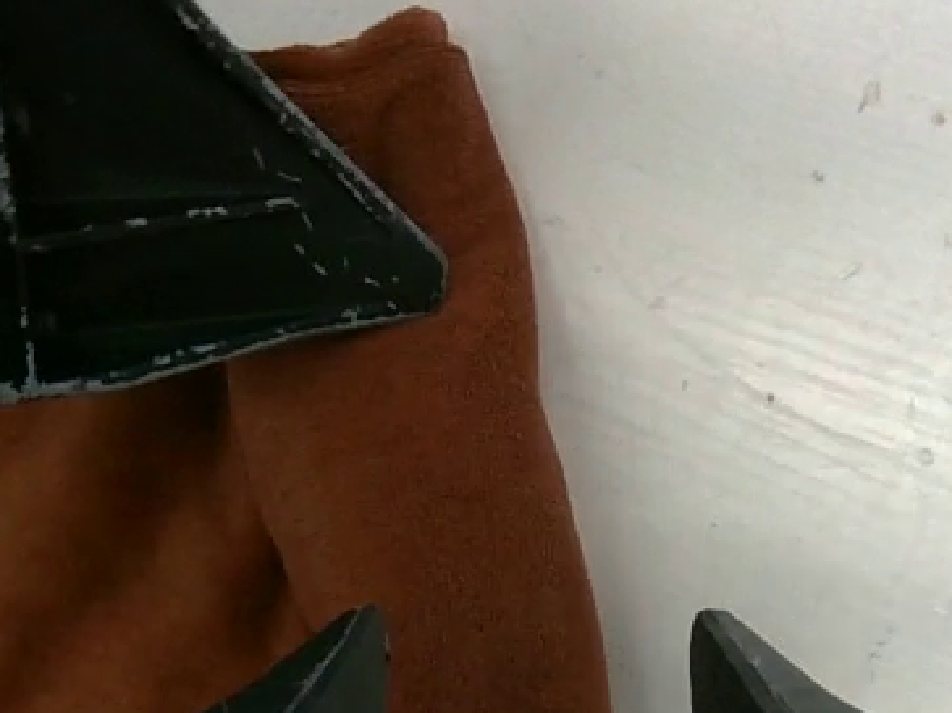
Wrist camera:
State the lateral offset of the brown cloth at x=56, y=575 with respect to the gripper tips. In cm, please. Positive means left.
+10.8
How far does the TCP still need to travel forward to reach the level of the brown cloth at x=56, y=575, in cm?
5.4
